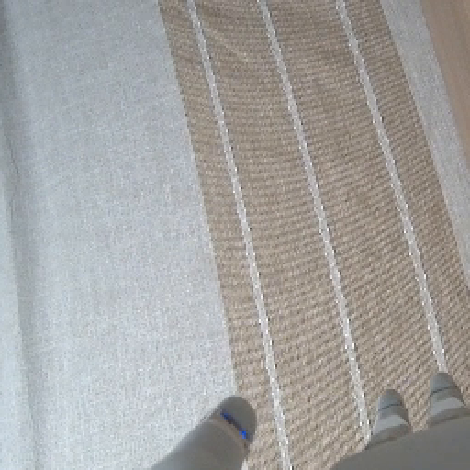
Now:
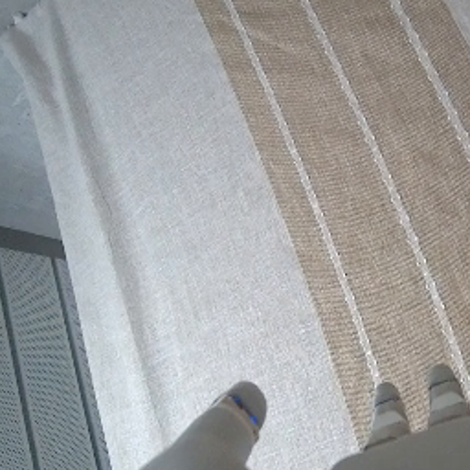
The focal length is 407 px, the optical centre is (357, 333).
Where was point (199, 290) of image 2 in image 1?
[104, 282]
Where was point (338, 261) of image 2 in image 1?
[258, 281]
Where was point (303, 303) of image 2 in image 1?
[215, 317]
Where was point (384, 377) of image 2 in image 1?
[287, 405]
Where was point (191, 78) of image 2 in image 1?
[134, 58]
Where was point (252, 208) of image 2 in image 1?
[177, 207]
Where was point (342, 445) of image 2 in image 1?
out of view
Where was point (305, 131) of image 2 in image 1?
[245, 142]
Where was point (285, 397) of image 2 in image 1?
[179, 412]
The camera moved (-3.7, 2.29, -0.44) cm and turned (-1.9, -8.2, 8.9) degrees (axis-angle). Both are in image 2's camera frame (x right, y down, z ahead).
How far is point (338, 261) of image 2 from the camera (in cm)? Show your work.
In image 1: (258, 281)
Lens distortion: small, but non-square pixels can throw off triangulation
Depth by eye ≈ 54.4 cm
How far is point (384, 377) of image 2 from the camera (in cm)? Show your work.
In image 1: (287, 405)
Lens distortion: small, but non-square pixels can throw off triangulation
Depth by eye ≈ 51.2 cm
